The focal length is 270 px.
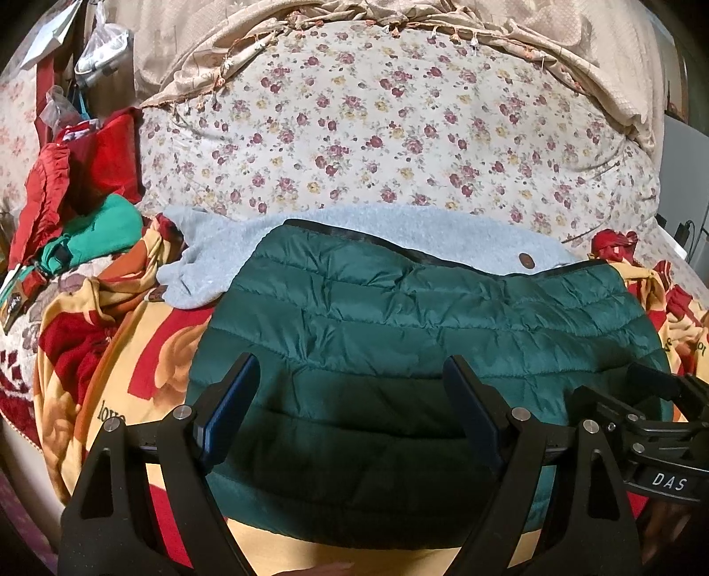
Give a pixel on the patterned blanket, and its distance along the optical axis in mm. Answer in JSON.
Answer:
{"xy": [132, 354], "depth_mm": 265}

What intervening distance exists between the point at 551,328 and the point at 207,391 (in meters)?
0.23

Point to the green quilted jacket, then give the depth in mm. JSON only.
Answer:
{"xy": [399, 319], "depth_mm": 191}

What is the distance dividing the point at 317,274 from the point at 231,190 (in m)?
0.40

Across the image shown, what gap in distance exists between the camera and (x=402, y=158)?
46.6 cm

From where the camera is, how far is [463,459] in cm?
11.4

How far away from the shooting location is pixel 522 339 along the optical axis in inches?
6.48

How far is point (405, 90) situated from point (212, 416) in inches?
23.11

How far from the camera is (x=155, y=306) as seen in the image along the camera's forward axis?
0.35m

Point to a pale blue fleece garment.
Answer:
(354, 226)

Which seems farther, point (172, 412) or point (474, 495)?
point (474, 495)

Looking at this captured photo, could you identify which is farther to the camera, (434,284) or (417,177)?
(417,177)

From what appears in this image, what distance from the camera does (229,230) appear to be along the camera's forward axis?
0.44 m

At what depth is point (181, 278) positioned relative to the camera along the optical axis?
37.9cm

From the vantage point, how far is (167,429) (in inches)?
2.38

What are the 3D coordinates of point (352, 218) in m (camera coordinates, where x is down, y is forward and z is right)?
(-0.123, 0.455, 0.004)

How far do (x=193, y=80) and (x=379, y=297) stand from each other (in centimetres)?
66.4

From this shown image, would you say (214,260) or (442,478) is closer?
(442,478)

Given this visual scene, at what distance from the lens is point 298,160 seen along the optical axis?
0.49 m

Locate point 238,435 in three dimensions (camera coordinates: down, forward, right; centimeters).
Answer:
(7.8, 12.4, -6.1)
